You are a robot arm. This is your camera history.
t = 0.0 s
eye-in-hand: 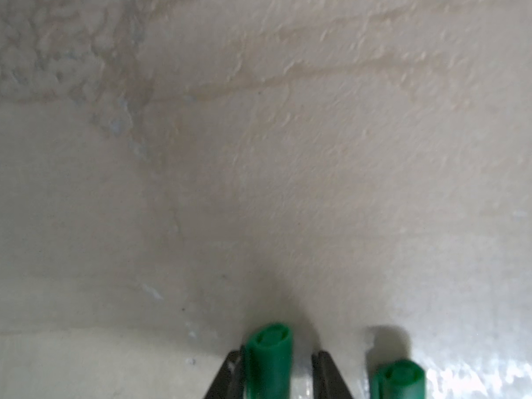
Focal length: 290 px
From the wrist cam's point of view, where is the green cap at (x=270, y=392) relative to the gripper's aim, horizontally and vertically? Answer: left 4 millimeters / down 3 millimeters
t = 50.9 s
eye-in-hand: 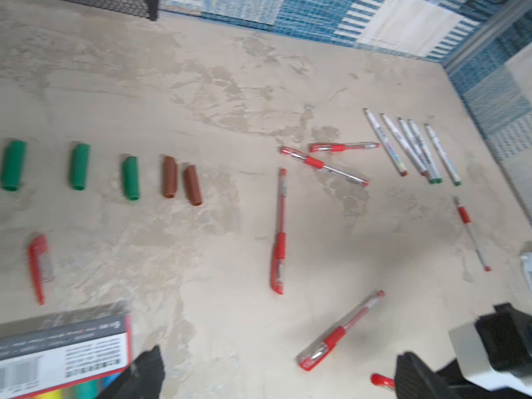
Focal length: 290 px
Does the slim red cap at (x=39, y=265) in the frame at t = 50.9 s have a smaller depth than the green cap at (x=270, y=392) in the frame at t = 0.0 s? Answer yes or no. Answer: no
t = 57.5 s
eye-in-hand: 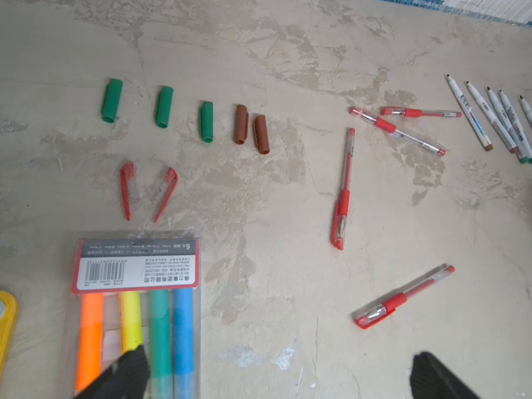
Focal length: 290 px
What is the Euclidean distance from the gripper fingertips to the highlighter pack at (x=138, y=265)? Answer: 181 millimeters
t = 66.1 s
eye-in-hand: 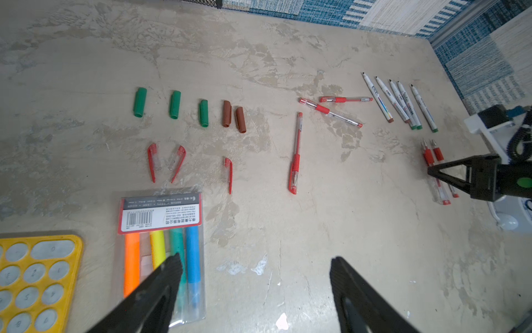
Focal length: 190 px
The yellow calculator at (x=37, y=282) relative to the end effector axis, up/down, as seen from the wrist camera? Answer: down 93 millimeters
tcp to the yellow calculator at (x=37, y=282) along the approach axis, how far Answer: 50 millimeters
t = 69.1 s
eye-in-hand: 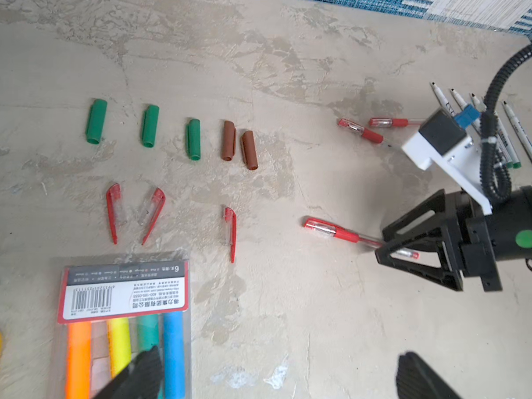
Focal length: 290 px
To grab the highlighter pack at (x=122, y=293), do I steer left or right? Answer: left
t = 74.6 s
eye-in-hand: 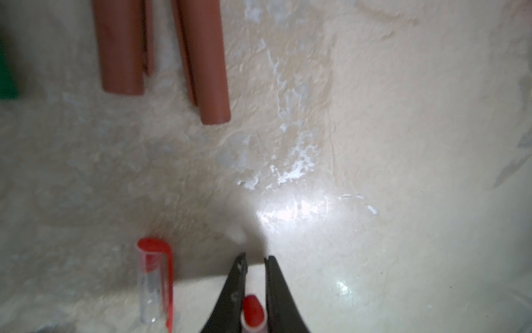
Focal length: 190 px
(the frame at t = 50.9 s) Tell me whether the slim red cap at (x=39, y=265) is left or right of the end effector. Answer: left
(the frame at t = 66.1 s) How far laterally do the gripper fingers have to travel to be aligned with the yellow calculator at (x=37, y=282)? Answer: left 215 millimeters
